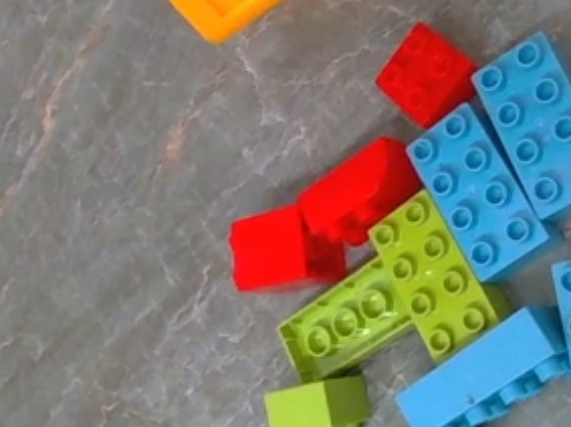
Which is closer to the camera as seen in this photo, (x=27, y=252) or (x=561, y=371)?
(x=561, y=371)

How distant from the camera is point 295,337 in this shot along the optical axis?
353 millimetres

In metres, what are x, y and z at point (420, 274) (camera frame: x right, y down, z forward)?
(0.054, 0.024, 0.308)

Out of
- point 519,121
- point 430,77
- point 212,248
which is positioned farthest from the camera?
point 212,248

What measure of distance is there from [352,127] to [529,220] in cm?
10.4

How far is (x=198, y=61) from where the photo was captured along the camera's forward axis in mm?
421

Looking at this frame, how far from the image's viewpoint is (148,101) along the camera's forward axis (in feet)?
1.453

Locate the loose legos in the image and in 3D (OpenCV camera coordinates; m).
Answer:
[463,246], at (0.068, 0.013, 0.297)

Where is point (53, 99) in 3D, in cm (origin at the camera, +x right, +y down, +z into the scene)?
(-14.1, -6.9, 49.5)

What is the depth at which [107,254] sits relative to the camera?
17.76 inches

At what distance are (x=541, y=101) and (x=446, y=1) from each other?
7.8cm

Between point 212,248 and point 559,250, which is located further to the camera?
point 212,248

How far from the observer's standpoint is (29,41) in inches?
20.37

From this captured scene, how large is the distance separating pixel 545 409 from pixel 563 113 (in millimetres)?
111

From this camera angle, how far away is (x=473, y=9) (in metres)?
0.326

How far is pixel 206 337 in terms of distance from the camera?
0.399m

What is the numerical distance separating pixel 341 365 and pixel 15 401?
25.3 cm

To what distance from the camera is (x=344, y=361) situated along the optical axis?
0.341m
